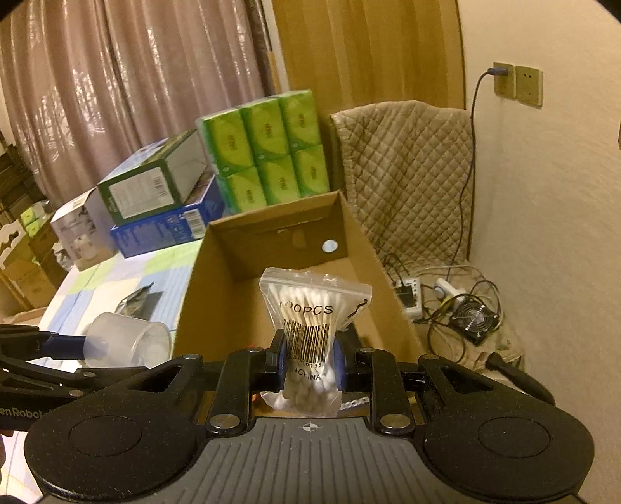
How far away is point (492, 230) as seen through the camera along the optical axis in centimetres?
73.0

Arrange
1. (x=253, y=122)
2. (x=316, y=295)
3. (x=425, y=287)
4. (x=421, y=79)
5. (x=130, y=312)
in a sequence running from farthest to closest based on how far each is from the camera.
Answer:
1. (x=425, y=287)
2. (x=421, y=79)
3. (x=253, y=122)
4. (x=130, y=312)
5. (x=316, y=295)

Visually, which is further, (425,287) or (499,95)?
(425,287)

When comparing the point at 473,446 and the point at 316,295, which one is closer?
the point at 473,446

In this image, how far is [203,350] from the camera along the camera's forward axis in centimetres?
31.1

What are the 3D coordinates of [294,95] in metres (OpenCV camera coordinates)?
(-0.033, -0.370, 0.541)

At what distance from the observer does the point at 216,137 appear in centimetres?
52.4

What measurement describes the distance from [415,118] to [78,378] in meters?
0.81

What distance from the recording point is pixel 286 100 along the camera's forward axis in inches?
21.31

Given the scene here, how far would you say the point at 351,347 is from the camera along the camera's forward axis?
0.361ft

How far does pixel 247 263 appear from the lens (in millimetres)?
486

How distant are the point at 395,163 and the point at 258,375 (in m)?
0.74

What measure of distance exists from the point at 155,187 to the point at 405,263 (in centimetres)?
73.8

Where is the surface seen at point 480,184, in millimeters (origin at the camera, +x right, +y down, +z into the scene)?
(509, -253, 734)

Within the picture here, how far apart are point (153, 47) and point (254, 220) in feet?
4.71

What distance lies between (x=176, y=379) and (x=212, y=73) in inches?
63.03

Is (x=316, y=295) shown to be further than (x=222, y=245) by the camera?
No

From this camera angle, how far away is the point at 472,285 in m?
0.80

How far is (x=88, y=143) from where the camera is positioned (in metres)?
1.27

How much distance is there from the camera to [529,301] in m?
0.60

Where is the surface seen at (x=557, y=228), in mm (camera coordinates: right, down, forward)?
(542, -89, 458)

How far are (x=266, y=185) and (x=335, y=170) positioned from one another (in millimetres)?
201

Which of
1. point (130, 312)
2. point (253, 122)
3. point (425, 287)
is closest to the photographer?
point (130, 312)
